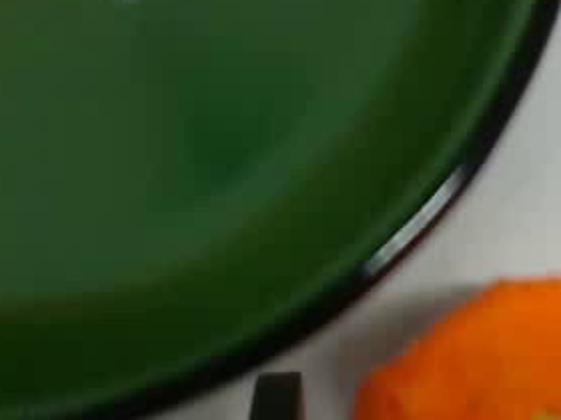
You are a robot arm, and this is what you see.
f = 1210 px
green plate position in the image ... (133, 141)
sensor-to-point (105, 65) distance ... 0.24 meters
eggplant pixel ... eggplant not visible
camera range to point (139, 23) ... 0.24 meters
